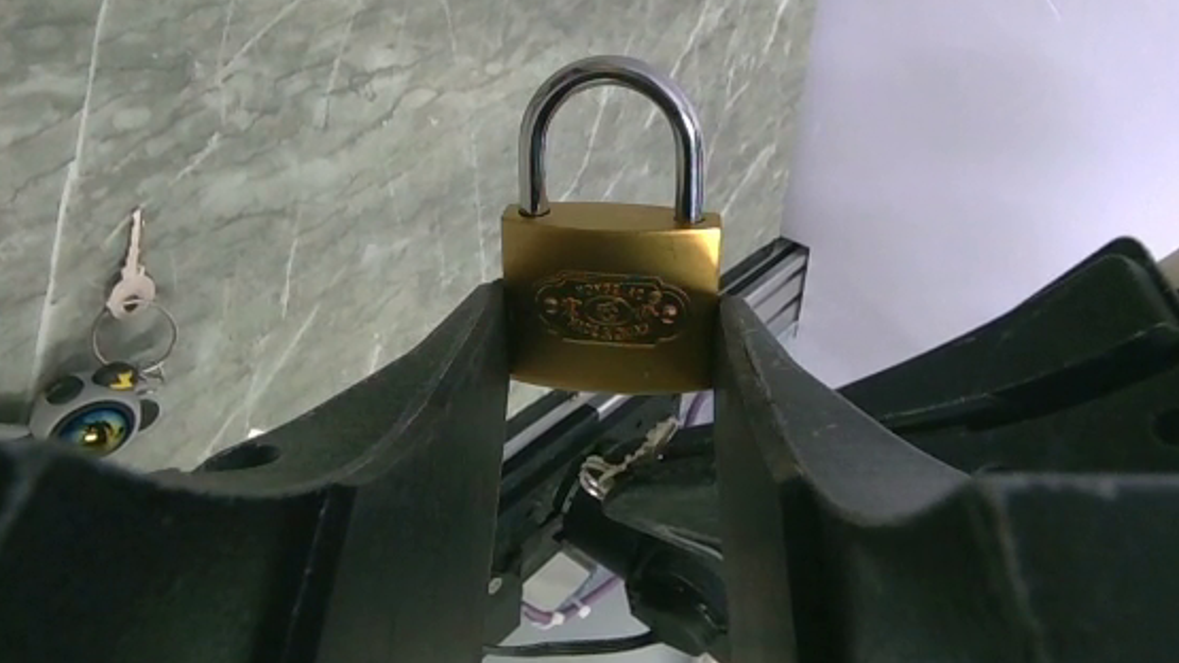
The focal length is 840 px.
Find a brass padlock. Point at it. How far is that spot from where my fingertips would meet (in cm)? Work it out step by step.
Where the fingertips would meet: at (620, 308), depth: about 14.9 cm
Brass padlock: at (610, 283), depth: about 13.7 cm
Ahead = object depth - fingertip depth = 13.7 - 14.9 = -1.2 cm
Right of the fingertips: about -0.1 cm
Down from the fingertips: about -0.5 cm
Total distance = sqrt(ahead^2 + right^2 + down^2) = sqrt((-1.2)^2 + (-0.1)^2 + (-0.5)^2) = 1.3 cm
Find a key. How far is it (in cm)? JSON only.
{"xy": [134, 287], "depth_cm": 25.5}
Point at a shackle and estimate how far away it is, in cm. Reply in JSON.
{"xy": [617, 71], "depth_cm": 13.0}
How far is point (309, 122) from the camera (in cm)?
28.6
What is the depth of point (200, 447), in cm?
29.3
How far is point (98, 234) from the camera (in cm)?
24.2
